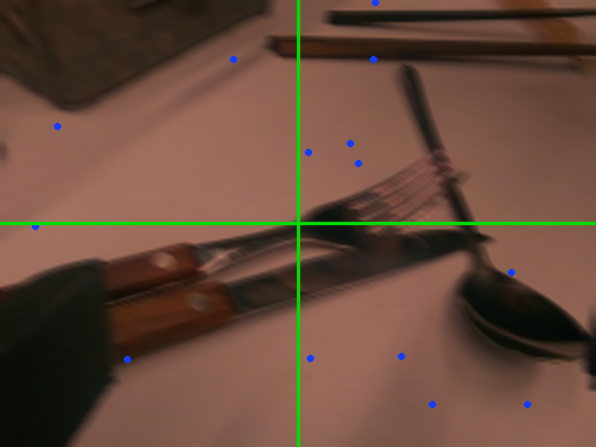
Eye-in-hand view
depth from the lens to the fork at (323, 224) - 185 millimeters
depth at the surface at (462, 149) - 235 millimeters
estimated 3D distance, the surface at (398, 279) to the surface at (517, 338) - 45 millimeters
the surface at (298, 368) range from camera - 148 millimeters
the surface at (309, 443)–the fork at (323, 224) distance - 79 millimeters
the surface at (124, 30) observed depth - 212 millimeters
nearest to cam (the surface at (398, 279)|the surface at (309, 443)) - the surface at (309, 443)
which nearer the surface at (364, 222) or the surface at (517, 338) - the surface at (517, 338)
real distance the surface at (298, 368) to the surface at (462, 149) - 141 millimeters
